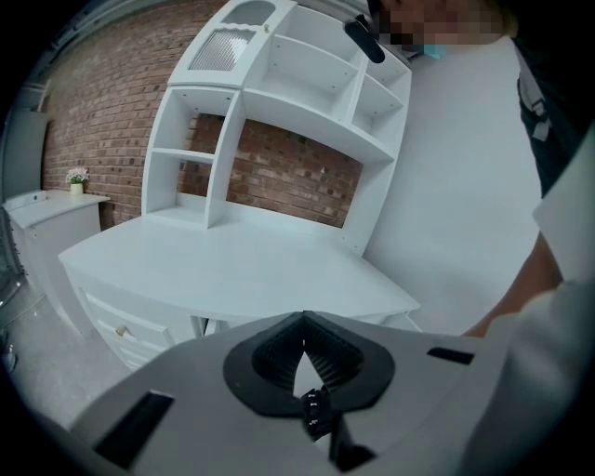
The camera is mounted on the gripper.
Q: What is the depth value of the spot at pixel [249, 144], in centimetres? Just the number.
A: 63.5
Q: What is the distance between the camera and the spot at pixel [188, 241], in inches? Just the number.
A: 13.6
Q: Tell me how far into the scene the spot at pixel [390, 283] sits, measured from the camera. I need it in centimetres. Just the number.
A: 46.5
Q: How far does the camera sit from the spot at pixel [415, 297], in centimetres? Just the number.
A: 61.8
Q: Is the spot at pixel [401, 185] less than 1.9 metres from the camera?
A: Yep
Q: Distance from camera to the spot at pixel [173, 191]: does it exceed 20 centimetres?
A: Yep
